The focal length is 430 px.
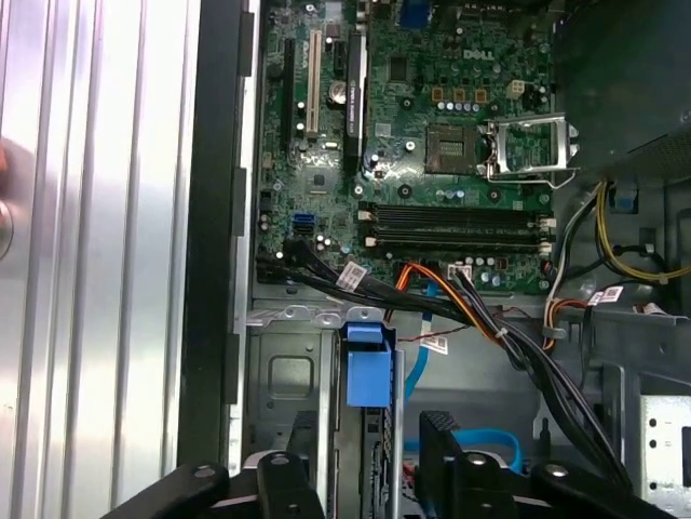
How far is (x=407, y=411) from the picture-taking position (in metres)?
0.364

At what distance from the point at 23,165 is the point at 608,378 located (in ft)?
1.725

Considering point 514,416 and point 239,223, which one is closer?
point 239,223

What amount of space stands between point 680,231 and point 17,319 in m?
0.564

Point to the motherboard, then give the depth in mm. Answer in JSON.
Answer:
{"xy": [432, 174], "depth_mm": 357}

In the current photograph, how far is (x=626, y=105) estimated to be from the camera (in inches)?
11.09

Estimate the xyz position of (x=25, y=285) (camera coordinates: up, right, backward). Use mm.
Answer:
(-18, -268, -358)

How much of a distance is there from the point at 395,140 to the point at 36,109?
311mm

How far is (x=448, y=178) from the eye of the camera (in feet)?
1.174

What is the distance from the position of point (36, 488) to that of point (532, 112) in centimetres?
51.8

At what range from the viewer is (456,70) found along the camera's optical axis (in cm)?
36.0

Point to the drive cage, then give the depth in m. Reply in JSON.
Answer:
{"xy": [286, 373], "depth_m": 0.357}

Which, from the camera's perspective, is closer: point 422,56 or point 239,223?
point 239,223

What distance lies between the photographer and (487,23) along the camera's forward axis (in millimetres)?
366

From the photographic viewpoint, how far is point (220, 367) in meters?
0.188

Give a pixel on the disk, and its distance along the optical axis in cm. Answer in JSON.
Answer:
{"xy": [367, 373], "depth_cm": 20.6}

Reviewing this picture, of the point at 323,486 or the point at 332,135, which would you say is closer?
the point at 323,486

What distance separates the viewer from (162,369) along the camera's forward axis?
0.359m

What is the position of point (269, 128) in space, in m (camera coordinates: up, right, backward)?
(0.112, -0.061, -0.354)

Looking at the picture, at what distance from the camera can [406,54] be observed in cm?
36.3
